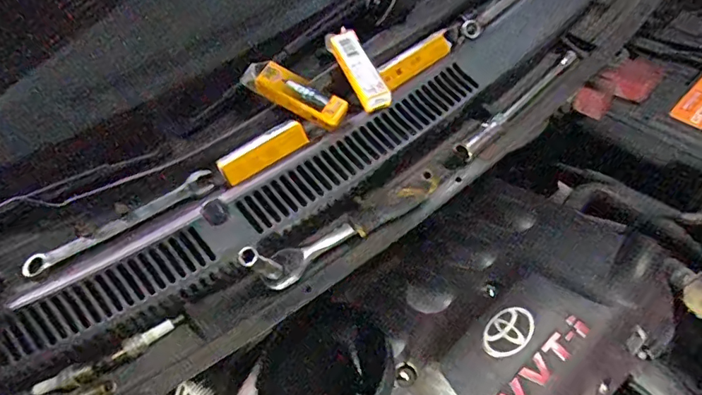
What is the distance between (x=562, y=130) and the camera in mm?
673

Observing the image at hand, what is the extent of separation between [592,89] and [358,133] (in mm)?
354

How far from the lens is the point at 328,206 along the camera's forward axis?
1.465 ft

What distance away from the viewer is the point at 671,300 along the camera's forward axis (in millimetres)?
564

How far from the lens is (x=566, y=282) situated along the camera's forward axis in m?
0.568

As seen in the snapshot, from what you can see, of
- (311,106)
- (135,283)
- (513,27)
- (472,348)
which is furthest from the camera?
(513,27)

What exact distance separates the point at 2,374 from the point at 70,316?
0.218 feet

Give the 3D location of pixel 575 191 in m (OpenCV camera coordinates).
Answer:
(0.302, -0.008, 0.666)

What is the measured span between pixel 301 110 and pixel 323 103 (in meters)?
0.024

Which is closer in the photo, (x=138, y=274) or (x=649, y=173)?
(x=138, y=274)

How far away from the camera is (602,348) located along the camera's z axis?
521 millimetres

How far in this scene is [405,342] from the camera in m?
0.551

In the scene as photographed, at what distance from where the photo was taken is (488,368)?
50.5 centimetres

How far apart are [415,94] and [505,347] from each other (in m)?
0.276

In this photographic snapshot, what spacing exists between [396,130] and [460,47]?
138 millimetres

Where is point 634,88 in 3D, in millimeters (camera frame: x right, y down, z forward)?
(355, -137, 619)

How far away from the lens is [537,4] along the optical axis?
1.926 ft

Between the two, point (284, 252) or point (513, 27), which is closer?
point (284, 252)

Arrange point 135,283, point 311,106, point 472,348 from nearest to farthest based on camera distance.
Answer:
point 135,283 → point 311,106 → point 472,348

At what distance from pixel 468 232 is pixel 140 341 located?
1.307ft

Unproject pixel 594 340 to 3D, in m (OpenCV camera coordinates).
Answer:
(0.255, 0.150, 0.517)

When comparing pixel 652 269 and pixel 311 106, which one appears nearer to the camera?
pixel 311 106

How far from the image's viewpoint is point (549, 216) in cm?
64.6
